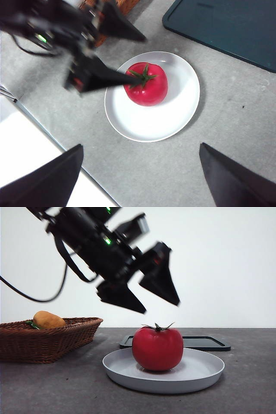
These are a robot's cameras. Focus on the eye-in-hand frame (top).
Along the tool axis, the tomato at pixel <147, 85> sits beyond the tool tip by 20.2cm.
The axial distance from the jaws to the plate at pixel <173, 117> is 21.4cm.
The plate at pixel <173, 117> is positioned to the gripper's right.
